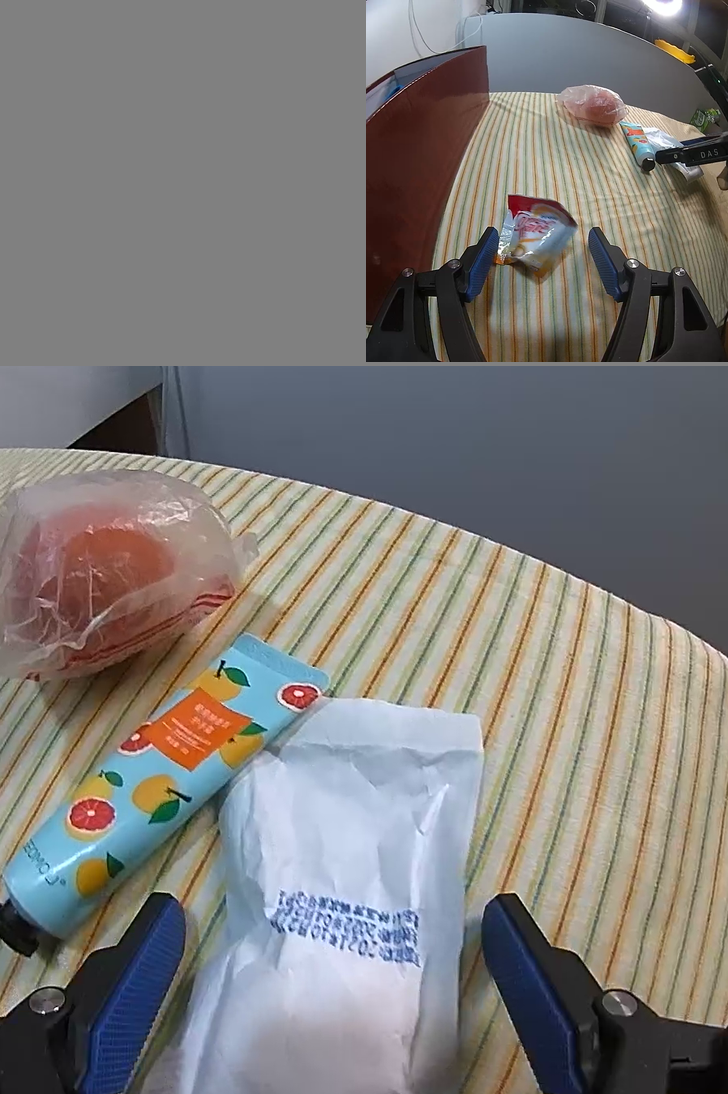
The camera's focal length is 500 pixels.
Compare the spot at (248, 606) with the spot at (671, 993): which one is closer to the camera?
the spot at (671, 993)
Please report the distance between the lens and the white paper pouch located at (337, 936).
9.5 cm
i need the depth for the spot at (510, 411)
38.9 cm
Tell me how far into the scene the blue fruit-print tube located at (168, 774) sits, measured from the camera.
10.8 cm
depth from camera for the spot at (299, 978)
8.9 cm
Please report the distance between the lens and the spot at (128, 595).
9.6 cm
